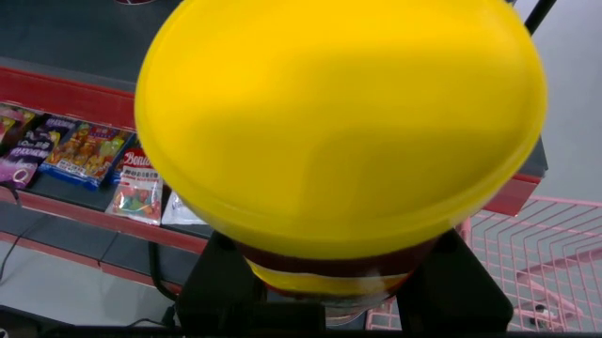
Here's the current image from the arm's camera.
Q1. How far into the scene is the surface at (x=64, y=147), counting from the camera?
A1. about 72.8 cm

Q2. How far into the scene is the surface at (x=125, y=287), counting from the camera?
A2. about 103.0 cm

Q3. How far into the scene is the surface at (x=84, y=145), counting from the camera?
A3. about 73.1 cm

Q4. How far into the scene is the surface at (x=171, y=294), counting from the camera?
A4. about 100.1 cm

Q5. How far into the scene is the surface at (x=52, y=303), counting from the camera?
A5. about 101.2 cm

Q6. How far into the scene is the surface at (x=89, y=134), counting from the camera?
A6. about 74.5 cm

